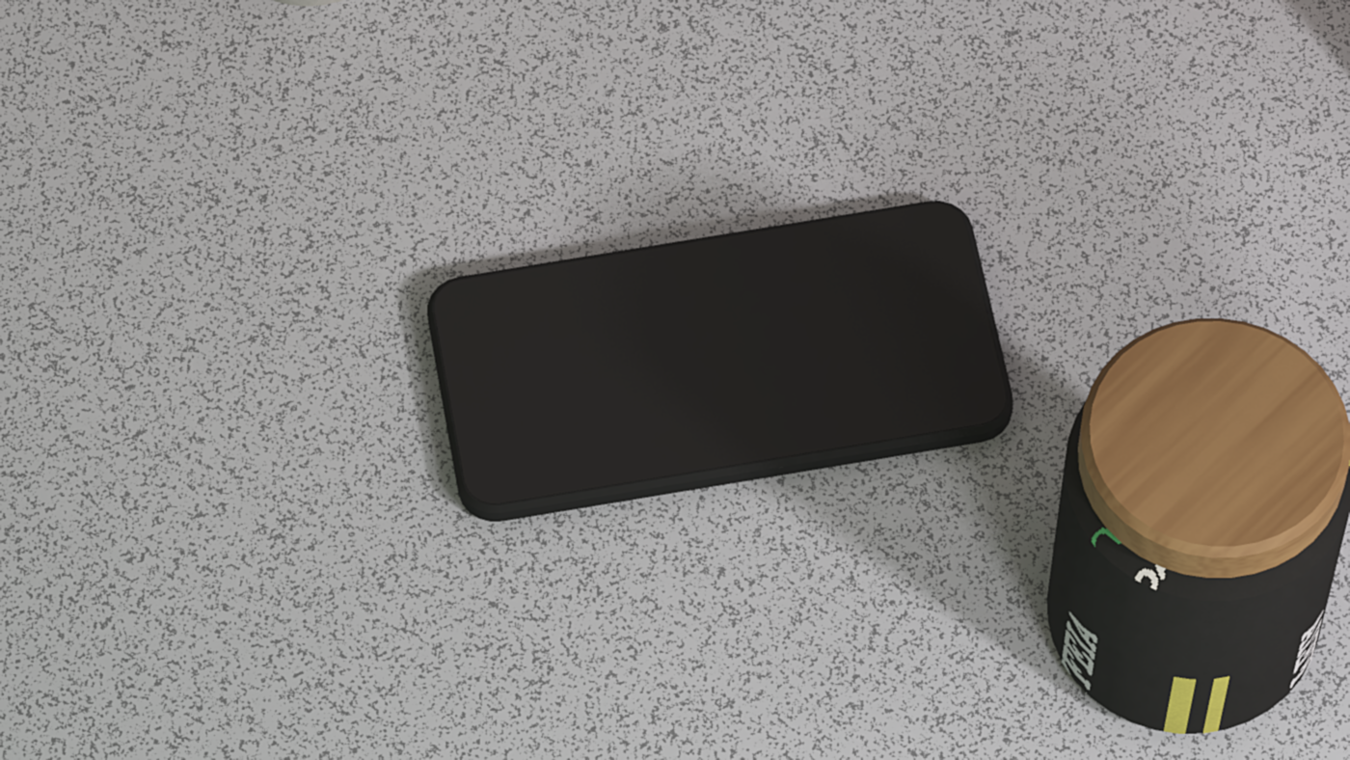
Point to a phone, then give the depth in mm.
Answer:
(717, 361), 1300 mm

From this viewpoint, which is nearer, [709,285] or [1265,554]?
[1265,554]

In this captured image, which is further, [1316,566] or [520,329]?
[520,329]

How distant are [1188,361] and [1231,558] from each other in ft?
0.17

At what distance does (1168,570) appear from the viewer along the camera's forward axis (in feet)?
3.87

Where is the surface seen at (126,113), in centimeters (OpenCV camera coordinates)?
(-15.0, -7.3, 134.7)

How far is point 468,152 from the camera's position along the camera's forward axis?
4.396 ft

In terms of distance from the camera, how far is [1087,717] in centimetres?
126.0

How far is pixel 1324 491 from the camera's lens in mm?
1172

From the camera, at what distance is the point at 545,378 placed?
4.259 feet

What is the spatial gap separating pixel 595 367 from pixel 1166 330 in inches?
6.92

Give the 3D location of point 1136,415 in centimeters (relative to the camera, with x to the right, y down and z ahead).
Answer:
(11.1, 0.8, 118.2)

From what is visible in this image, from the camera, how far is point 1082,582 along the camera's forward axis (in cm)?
121.1

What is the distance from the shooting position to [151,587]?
128.0cm

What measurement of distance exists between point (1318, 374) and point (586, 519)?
208 mm

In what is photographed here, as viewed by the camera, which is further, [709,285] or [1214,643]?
[709,285]

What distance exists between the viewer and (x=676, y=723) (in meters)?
1.26

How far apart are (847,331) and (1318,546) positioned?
6.67 inches
